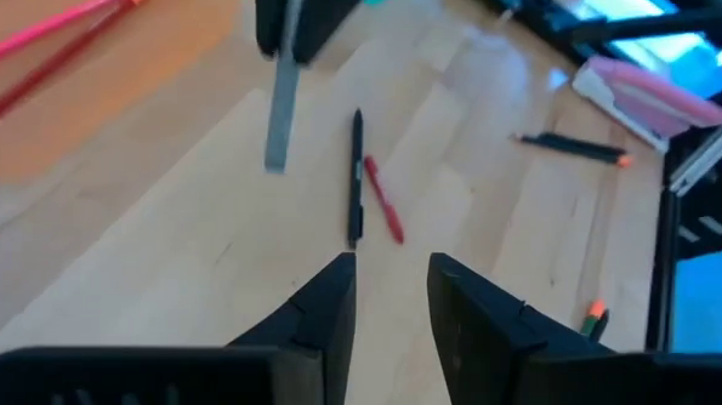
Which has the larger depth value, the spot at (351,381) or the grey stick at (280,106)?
the spot at (351,381)
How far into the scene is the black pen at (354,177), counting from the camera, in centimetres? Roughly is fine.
36 centimetres
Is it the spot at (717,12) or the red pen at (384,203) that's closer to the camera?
the red pen at (384,203)
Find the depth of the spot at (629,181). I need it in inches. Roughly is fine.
20 inches
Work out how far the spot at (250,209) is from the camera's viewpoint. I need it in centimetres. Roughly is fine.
32 centimetres
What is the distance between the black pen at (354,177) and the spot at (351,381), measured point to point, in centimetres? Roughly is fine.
17 centimetres
